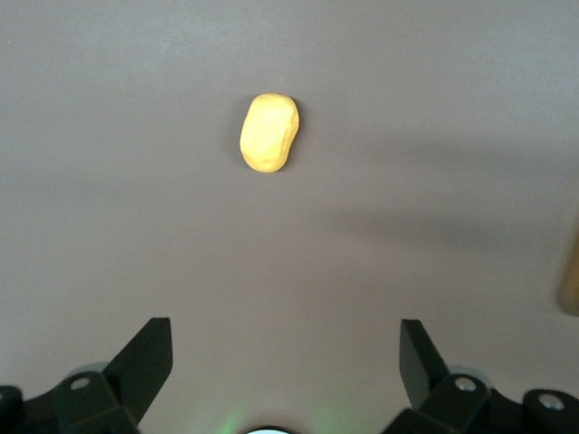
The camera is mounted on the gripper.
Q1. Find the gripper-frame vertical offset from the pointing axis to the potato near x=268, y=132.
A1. 11.1 centimeters up

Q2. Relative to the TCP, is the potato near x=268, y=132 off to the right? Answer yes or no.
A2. No

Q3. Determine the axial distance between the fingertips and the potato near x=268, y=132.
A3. 28.5 centimeters

